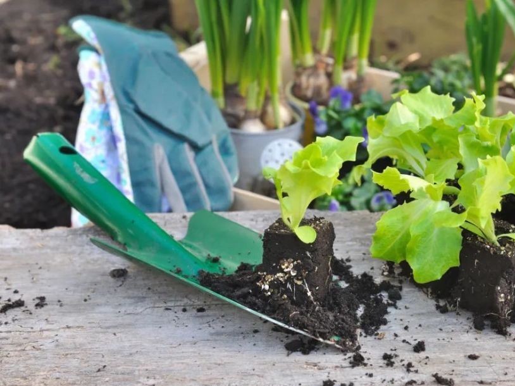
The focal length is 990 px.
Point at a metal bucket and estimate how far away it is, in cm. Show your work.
Pixel: (257, 145)
Opposite edges: (235, 184), (302, 109)
Size in the image = √((302 − 235)² + (184 − 109)²) = 101 px
True size ≈ 9.8 cm
Depth = focal length × true size ÷ size in the image = 990 × 9.8 ÷ 101 = 96.1 cm
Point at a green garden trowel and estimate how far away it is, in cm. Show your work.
Pixel: (145, 229)
Opposite edges: (24, 153), (338, 345)
Size in the image = √((338 − 24)² + (345 − 153)²) = 368 px
True size ≈ 25.5 cm
Depth = focal length × true size ÷ size in the image = 990 × 25.5 ÷ 368 = 68.6 cm
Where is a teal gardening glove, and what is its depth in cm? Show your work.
Pixel: (159, 120)
Opposite edges: (99, 18), (212, 209)
Size in the image = √((212 − 99)² + (209 − 18)²) = 222 px
True size ≈ 19.7 cm
Depth = focal length × true size ÷ size in the image = 990 × 19.7 ÷ 222 = 87.9 cm
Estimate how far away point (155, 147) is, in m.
0.85
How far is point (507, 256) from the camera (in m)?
0.60
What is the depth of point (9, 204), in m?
1.03
